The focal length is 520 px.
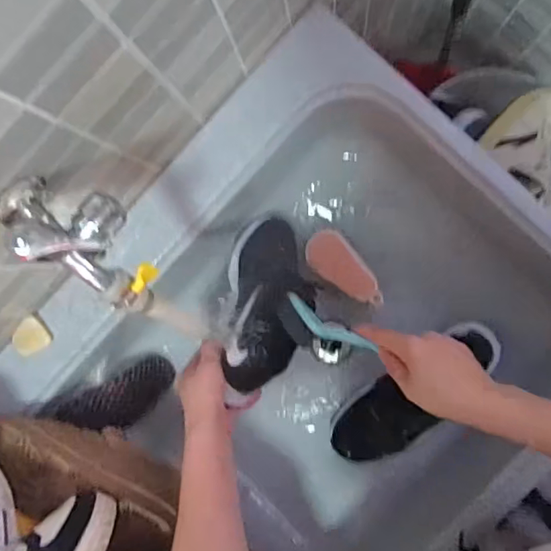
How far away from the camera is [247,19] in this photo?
497mm

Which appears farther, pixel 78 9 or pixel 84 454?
pixel 84 454

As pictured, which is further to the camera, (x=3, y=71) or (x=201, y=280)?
(x=201, y=280)

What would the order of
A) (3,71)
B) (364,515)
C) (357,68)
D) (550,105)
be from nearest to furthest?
(3,71) < (357,68) < (364,515) < (550,105)

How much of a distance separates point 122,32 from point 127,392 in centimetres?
49.2

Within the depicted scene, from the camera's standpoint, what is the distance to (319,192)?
72.1 centimetres

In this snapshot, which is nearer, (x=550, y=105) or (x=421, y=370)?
(x=421, y=370)

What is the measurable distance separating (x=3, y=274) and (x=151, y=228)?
16.5 cm

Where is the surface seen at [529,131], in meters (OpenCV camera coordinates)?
(0.424, -0.241, 0.843)

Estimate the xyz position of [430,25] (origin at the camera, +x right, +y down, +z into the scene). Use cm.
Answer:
(34.3, -55.4, 111.9)

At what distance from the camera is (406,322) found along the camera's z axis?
2.454 ft

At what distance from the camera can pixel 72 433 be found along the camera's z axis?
64.5 centimetres

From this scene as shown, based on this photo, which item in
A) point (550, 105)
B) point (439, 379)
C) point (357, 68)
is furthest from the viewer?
point (550, 105)

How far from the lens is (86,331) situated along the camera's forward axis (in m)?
0.626

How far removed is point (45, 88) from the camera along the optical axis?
0.342m

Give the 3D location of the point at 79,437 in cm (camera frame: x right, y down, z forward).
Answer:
(-23.8, 19.6, 64.6)

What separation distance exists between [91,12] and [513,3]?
932mm

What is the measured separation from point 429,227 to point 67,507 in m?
0.548

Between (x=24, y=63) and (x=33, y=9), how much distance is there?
3.6 cm

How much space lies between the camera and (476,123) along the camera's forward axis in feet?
2.806

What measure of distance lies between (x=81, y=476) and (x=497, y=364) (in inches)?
21.45

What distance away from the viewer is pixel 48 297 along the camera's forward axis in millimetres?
620

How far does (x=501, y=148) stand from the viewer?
837mm
